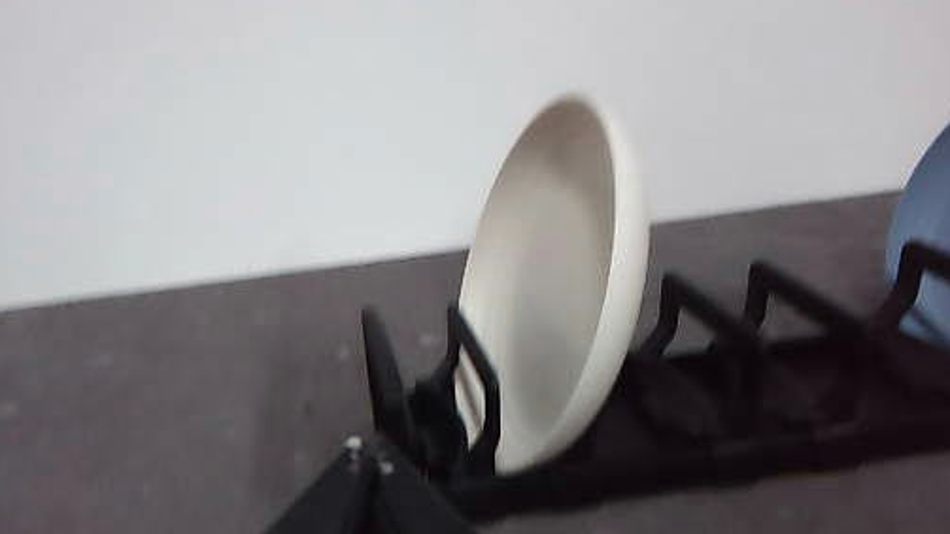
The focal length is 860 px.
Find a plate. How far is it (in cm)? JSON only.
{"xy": [558, 257], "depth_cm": 46.9}
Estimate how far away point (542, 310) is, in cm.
47.2
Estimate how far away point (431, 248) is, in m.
0.83
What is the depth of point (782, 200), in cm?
85.8
